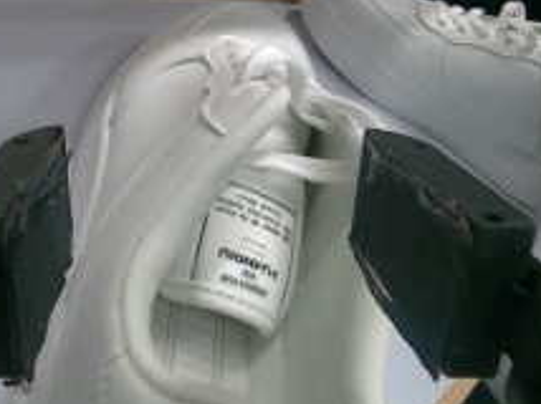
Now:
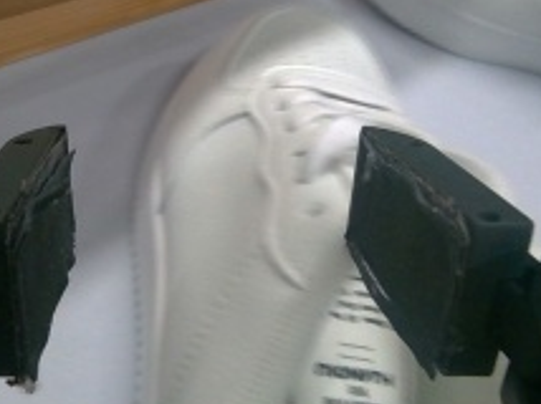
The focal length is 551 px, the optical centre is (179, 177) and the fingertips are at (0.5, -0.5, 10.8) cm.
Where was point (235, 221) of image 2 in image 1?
[174, 129]
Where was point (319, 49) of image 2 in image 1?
[267, 37]
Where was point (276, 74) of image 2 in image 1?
[231, 39]
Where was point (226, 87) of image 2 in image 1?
[185, 42]
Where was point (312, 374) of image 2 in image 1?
[216, 254]
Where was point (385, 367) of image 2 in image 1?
[273, 263]
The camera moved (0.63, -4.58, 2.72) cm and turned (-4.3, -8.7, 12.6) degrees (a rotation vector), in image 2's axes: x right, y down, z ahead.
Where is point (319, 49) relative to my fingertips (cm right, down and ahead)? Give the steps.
Same point in image 1: (267, 37)
Lens distortion: small
Without the rotation = (267, 37) rotated by (4.3, 8.7, -12.6) degrees = (318, -40)
Shift in y = -40 - 49 = -89 px
Pixels from centre = -40 - 177 = -217 px
Depth = (focal length × move down - pixels from centre × move ahead) / shift = (551 × (-4.58) - (-217) × 2.72) / (-89) = (-2523.58 - (-590.24)) / (-89) = -1933.34 / (-89) = 21.7 cm
Right of the camera = (x - centre x) × depth / focal length = (319 - 179) × 21.7 / 551 = 5.5 cm
Down from the camera = (y - centre y) × depth / focal length = (49 - 177) × 21.7 / 551 = -5.0 cm
From the fingertips = (right, down, depth) - fingertips = (5.5, -5.0, 21.7) - (0.5, -0.5, 10.8) = (5.0, -4.5, 10.9) cm
Would closing now pinch that exact spot? no
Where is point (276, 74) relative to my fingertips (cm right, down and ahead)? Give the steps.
Same point in image 1: (231, 39)
Lens distortion: small
Without the rotation = (231, 39) rotated by (4.3, 8.7, -12.6) degrees = (281, -27)
Shift in y = -27 - 74 = -101 px
Pixels from centre = -27 - 177 = -204 px
Depth = (focal length × move down - pixels from centre × move ahead) / shift = (551 × (-4.58) - (-204) × 2.72) / (-101) = (-2523.58 - (-554.88)) / (-101) = -1968.7 / (-101) = 19.5 cm
Right of the camera = (x - centre x) × depth / focal length = (276 - 179) × 19.5 / 551 = 3.4 cm
Down from the camera = (y - centre y) × depth / focal length = (74 - 177) × 19.5 / 551 = -3.6 cm
From the fingertips = (right, down, depth) - fingertips = (3.4, -3.6, 19.5) - (0.5, -0.5, 10.8) = (2.9, -3.1, 8.7) cm
Would closing now pinch that exact spot? no
